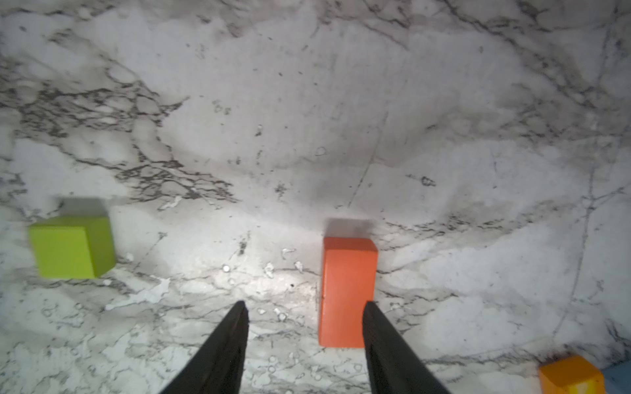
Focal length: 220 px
Determine the 3D coordinates of the red-orange bar in the camera frame, defined as x right, y down, z forward, and express them in millimeters.
(23, 53, 124)
